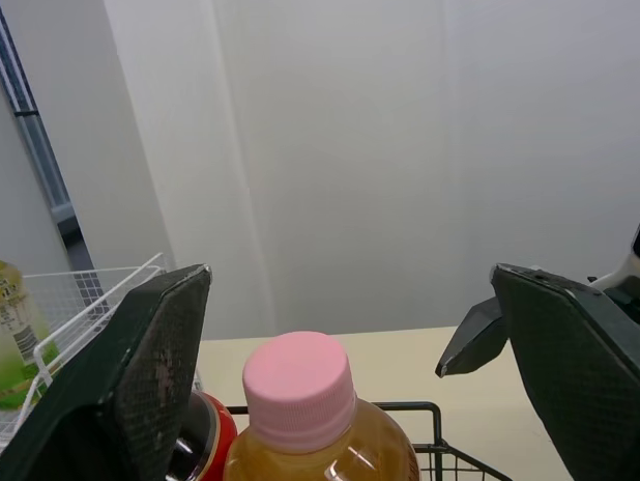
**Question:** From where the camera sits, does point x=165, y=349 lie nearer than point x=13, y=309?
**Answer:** Yes.

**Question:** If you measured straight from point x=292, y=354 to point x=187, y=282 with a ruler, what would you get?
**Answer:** 43 millimeters.

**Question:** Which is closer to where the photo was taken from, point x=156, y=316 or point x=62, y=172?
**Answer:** Point x=156, y=316.

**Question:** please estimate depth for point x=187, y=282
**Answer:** 84 millimeters.

